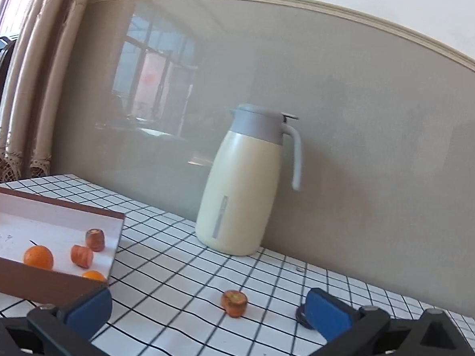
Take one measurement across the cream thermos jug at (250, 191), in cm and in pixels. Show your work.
Real size ≈ 27.1 cm
Opposite edges: (230, 254), (277, 111)
Size in pixels = √((277 − 230)² + (254 − 111)²) = 151 px
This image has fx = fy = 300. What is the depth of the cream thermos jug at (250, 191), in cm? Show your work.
Distance from the camera = focal length × real size / size in pixels = 300 × 27.1 / 151 = 53.8 cm
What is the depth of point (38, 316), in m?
0.08
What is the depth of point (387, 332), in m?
0.08
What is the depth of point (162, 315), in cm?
33.7
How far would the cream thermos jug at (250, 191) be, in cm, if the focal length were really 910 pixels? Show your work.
Distance from the camera = focal length × real size / size in pixels = 910 × 27.1 / 151 = 163.3 cm
